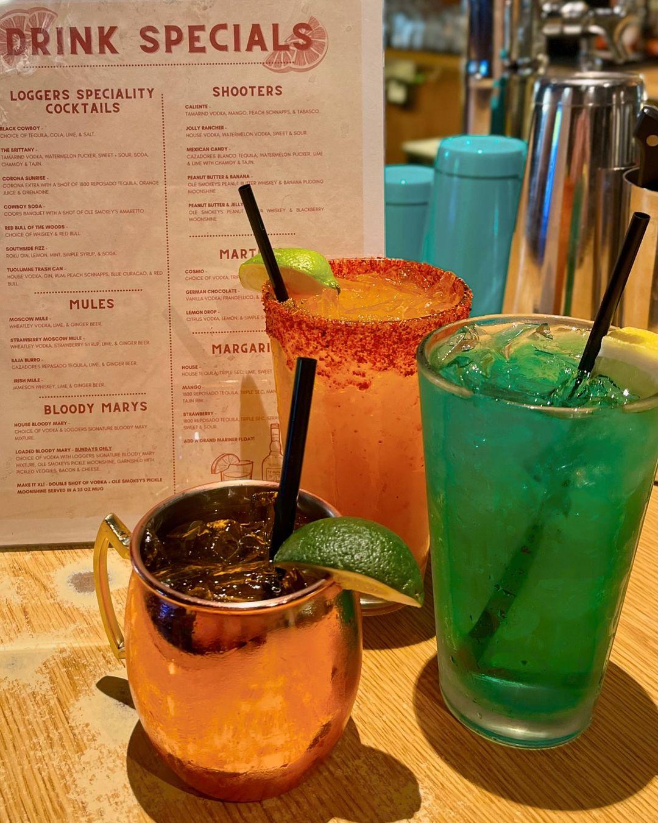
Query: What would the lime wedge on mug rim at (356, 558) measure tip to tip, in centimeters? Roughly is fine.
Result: 5 centimeters
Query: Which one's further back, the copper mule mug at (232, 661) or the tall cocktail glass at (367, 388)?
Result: the tall cocktail glass
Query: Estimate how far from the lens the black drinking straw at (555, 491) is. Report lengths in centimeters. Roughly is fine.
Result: 50 centimeters
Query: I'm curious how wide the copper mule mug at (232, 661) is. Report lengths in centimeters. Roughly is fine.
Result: 9 centimeters
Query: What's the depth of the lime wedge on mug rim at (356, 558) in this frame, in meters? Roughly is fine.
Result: 0.48 meters
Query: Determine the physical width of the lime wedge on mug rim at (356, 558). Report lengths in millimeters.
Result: 25 millimeters
